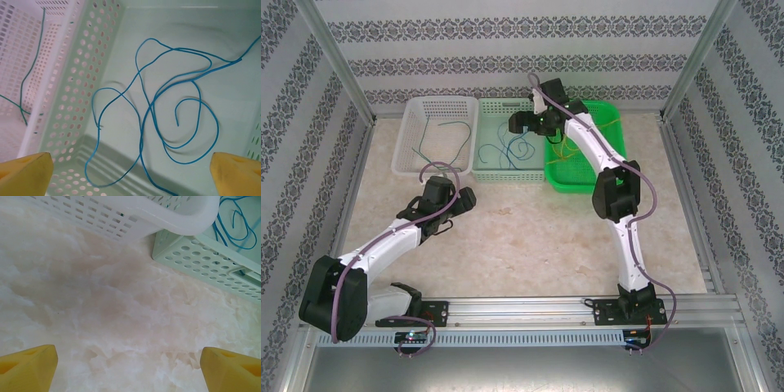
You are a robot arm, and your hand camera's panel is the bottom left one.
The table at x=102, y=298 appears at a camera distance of 18.1 centimeters.
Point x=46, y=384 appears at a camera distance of 8.4 centimeters.
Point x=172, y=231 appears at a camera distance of 10.2 centimeters.
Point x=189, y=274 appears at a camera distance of 22.4 centimeters.
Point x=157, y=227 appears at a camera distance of 13.1 centimeters.
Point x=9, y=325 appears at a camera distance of 14.4 centimeters.
